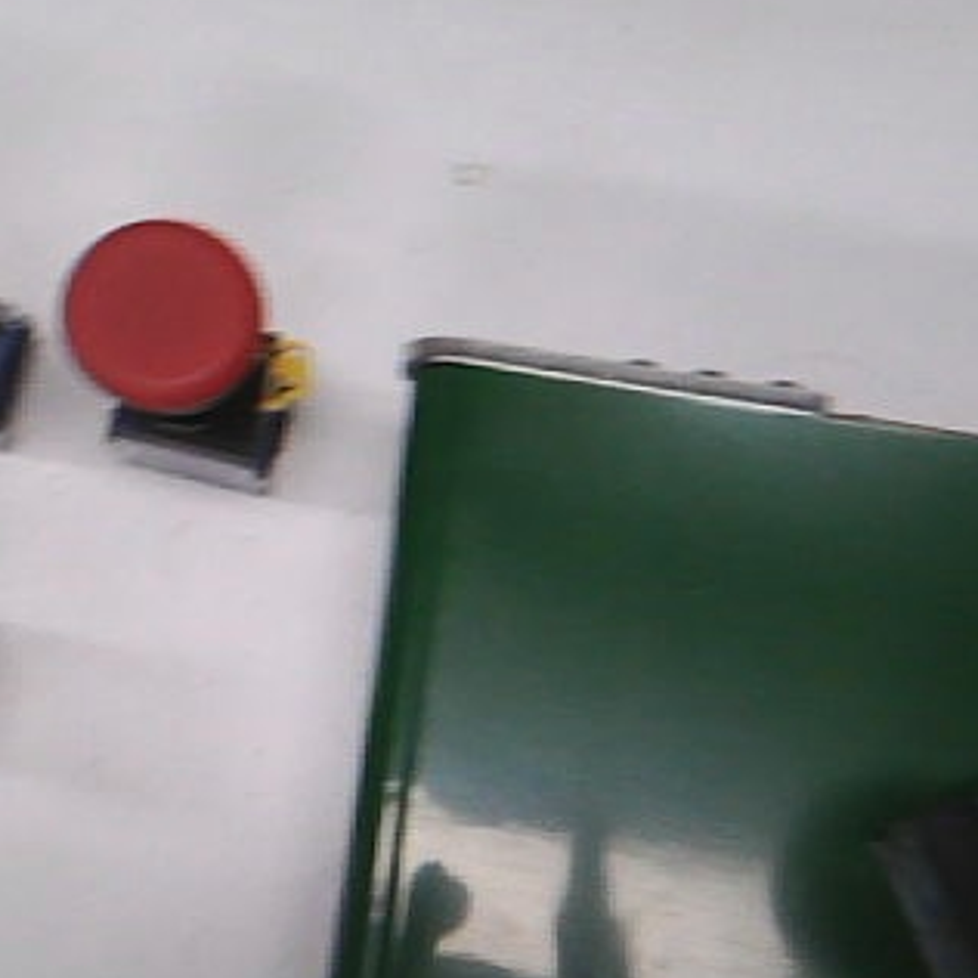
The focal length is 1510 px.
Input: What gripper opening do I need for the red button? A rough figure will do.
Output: Approximately 36 millimetres.
